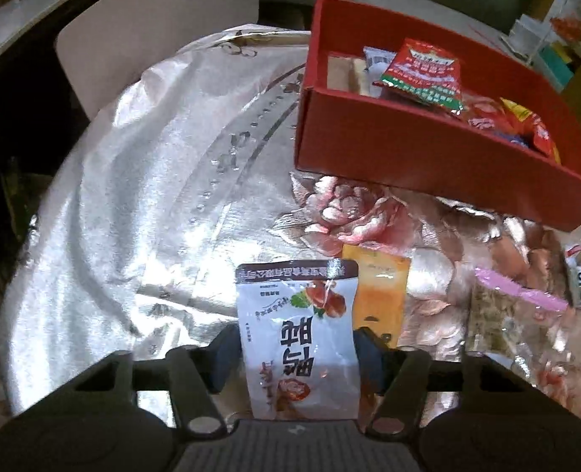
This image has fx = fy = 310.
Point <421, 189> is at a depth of 21 centimetres.
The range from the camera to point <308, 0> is 67 centimetres.
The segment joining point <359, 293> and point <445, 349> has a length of 7 centimetres.
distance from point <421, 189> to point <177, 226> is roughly 17 centimetres
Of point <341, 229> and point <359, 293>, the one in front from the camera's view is point <359, 293>.
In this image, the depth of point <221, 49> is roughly 27 centimetres.
